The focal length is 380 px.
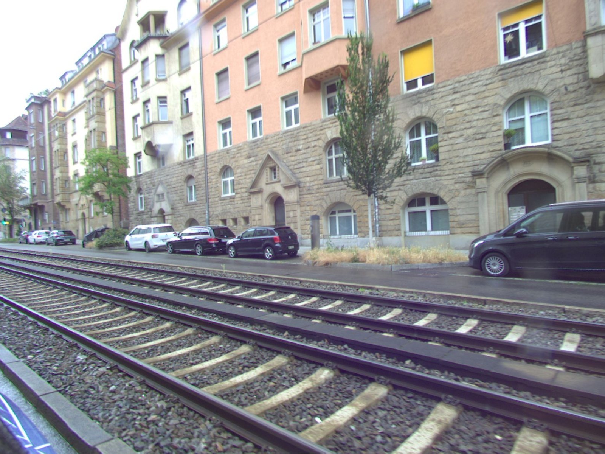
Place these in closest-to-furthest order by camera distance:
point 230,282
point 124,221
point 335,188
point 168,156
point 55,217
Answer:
1. point 230,282
2. point 335,188
3. point 168,156
4. point 124,221
5. point 55,217

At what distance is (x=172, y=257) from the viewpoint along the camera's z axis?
2041 cm

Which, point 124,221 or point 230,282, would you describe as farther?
point 124,221

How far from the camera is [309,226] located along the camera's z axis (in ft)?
67.8

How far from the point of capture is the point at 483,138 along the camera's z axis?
47.8 ft

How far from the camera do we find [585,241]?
863cm

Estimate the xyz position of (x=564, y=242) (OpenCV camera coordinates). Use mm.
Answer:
(6292, 369, 8910)

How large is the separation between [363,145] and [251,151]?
11630 millimetres

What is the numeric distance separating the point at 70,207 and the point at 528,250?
50192 millimetres

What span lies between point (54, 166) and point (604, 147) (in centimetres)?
5422

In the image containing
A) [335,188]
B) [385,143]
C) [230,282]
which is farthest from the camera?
[335,188]

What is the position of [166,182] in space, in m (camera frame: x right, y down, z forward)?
(-11.04, -3.51, 30.90)

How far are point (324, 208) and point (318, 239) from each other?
2.97 m

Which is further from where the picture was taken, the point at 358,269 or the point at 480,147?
the point at 480,147

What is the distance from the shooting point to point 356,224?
760 inches

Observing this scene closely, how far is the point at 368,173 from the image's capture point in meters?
13.9

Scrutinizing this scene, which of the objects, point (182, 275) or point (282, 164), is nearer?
point (182, 275)

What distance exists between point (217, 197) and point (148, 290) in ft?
58.7

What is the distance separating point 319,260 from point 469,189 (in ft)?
21.9

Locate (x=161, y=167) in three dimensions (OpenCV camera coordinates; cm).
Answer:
(-1192, -489, 3220)

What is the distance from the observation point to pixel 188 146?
29.2 meters

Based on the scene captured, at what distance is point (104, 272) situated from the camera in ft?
48.2

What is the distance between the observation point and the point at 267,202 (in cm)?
2299
